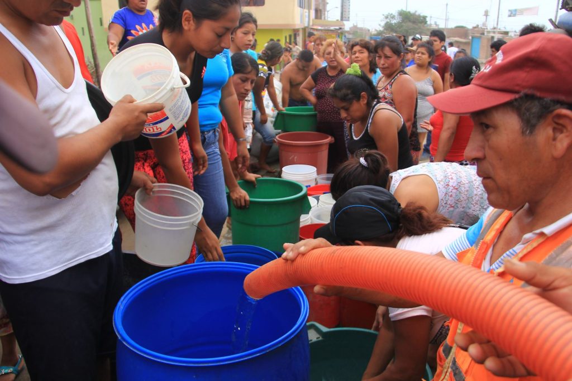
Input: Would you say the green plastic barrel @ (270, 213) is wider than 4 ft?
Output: no
